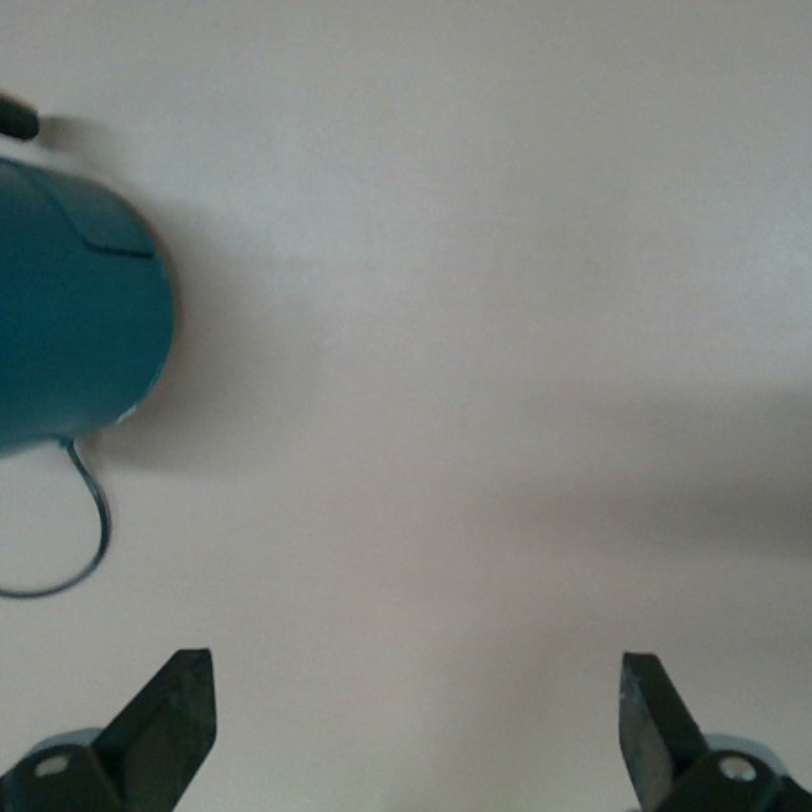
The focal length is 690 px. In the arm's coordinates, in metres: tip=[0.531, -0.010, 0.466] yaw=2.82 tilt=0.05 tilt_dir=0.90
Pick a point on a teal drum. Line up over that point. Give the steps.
Teal drum: pixel (29, 302)
Going straight down, the gripper lands at: (459, 432)
Offset right in the image ≈ -0.254 m
Offset up in the image ≈ 0.113 m
Image right, in the arm's axes = (cos(yaw), sin(yaw)) = (cos(2.82), sin(2.82)) = (-0.949, 0.316)
Image up, in the arm's axes = (-sin(yaw), cos(yaw)) = (-0.316, -0.949)
Move = offset right × image right + offset up × image up = -0.254 × (-0.949, 0.316) + 0.113 × (-0.316, -0.949) = (0.205, -0.188) m
New position = tip + move = (0.531, -0.010) + (0.205, -0.188) = (0.736, -0.198) m
Distance to move = √(0.205² + (-0.188)²) = 0.278 m
Lined up to begin with (within 0.02 m)? 0.278 ≥ 0.02, so no
